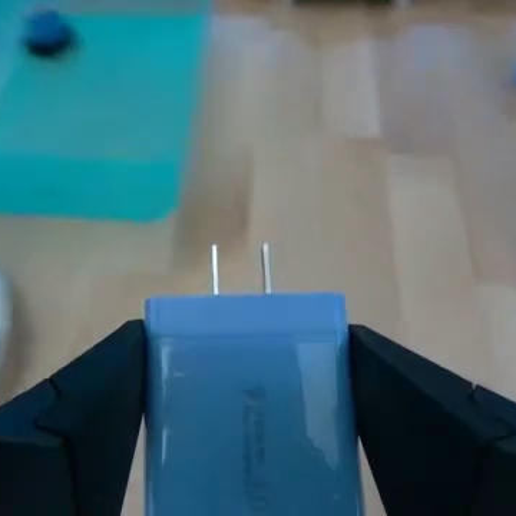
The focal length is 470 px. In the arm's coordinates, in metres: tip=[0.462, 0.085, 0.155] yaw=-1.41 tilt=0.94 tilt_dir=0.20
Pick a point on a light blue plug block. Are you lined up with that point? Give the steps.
Light blue plug block: at (248, 402)
Going straight down, the gripper lands at: (243, 343)
Offset right in the image ≈ 0.000 m
Offset up in the image ≈ -0.016 m
Image right, in the arm's axes = (cos(yaw), sin(yaw)) = (cos(-1.41), sin(-1.41)) = (0.160, -0.987)
Image up, in the arm's axes = (-sin(yaw), cos(yaw)) = (0.987, 0.160)
Move = offset right × image right + offset up × image up = 0.000 × (0.160, -0.987) + (-0.016) × (0.987, 0.160) = (-0.016, -0.003) m
Target = tip + move = (0.462, 0.085) + (-0.016, -0.003) = (0.446, 0.082) m
Length of the move = √((-0.016)² + (-0.003)²) = 0.016 m
Lined up (within 0.02 m)? 0.016 < 0.02, so yes
